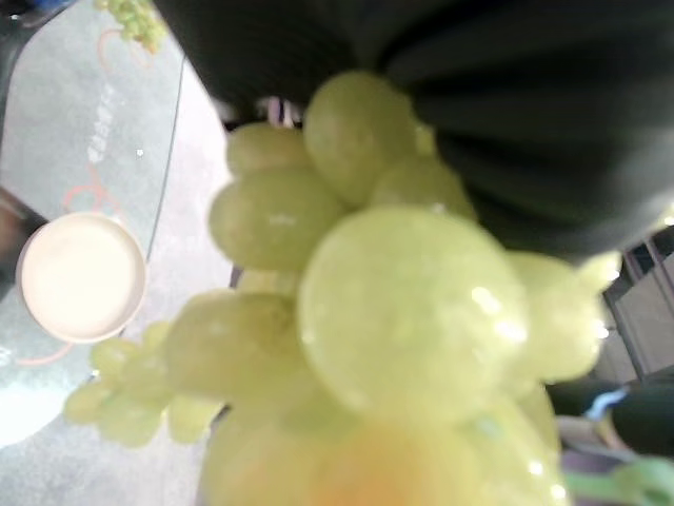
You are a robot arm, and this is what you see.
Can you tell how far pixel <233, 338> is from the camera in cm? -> 6.2 centimetres
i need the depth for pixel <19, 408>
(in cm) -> 40.1 centimetres
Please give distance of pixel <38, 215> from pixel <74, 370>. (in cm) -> 22.2 centimetres
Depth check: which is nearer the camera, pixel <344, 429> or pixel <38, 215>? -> Pixel <344, 429>
